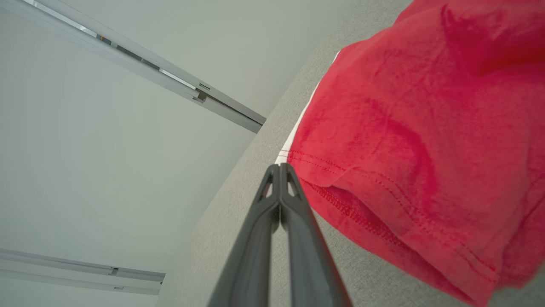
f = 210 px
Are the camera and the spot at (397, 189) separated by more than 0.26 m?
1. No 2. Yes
1
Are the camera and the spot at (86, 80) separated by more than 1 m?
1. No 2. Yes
1
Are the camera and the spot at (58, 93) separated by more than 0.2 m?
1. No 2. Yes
2
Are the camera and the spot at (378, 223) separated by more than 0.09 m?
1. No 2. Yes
2
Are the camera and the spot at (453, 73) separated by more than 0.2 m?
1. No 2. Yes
1
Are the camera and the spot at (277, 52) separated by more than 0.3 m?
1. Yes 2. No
1
